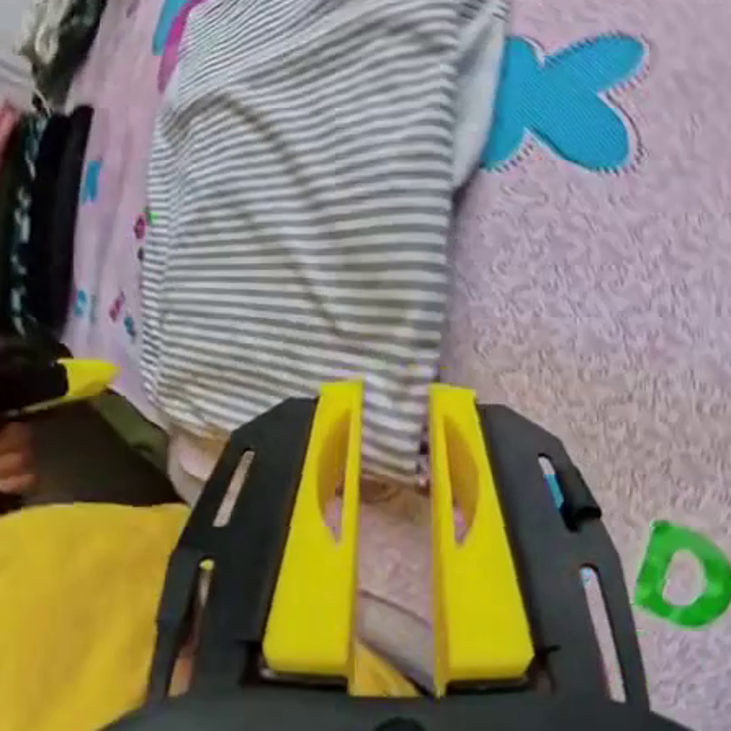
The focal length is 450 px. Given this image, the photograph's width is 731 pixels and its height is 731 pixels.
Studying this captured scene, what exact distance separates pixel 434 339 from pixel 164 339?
0.867ft

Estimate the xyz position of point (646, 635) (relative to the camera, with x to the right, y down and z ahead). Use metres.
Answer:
(0.131, 0.125, 0.166)

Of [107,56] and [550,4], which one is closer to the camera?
[550,4]

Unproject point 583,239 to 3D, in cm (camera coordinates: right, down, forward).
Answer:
(10.3, -6.1, 19.9)

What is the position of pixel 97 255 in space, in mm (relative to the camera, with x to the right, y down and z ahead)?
(-426, -175, 649)

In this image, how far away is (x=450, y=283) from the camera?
0.242 meters

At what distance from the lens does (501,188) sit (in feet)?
0.729

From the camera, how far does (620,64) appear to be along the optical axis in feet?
0.587

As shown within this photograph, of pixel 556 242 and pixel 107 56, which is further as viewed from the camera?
pixel 107 56

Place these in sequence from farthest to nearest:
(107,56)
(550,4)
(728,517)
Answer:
1. (107,56)
2. (550,4)
3. (728,517)

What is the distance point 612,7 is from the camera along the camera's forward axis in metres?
0.176

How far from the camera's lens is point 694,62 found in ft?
0.510

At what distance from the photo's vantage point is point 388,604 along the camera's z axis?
0.897 feet

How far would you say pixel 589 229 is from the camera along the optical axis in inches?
7.75

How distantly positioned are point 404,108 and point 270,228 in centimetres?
11.7

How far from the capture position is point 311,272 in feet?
0.890

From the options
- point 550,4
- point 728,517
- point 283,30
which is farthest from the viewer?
point 283,30

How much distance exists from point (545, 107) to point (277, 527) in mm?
234

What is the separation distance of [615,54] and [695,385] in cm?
16.7

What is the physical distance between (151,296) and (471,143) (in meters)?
0.325

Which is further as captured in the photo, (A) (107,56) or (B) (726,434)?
(A) (107,56)

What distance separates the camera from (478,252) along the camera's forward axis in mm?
232

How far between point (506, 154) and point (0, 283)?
0.866m
